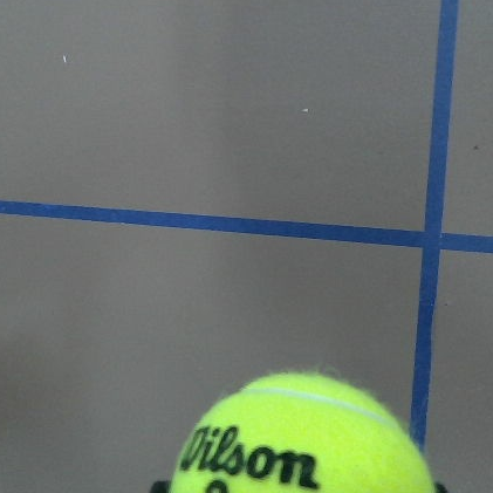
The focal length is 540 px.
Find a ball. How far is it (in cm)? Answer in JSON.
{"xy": [295, 431], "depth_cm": 11.6}
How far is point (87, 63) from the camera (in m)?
0.398
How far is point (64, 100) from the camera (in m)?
0.405
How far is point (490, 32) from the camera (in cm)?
32.5
